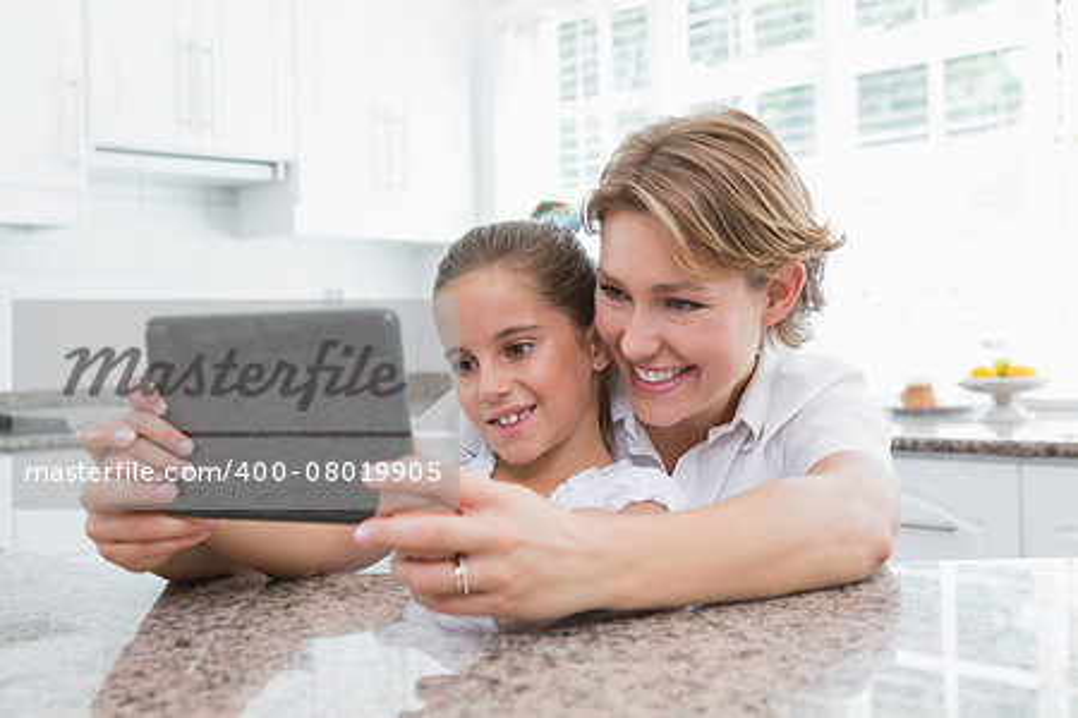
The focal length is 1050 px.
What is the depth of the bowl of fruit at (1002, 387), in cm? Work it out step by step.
Edge pixels: (959, 382), (1045, 382)
Real span ≈ 22.7 cm
Span in the image = 1045 - 959 = 86 px
Distance = focal length × real span / span in the image = 1050 × 22.7 / 86 = 277.2 cm
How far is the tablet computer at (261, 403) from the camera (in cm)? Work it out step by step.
Edge pixels: (142, 378), (406, 380)
Real span ≈ 18.0 cm
Span in the image = √((406 - 142)² + (380 - 378)²) = 264 px
Distance = focal length × real span / span in the image = 1050 × 18.0 / 264 = 71.6 cm
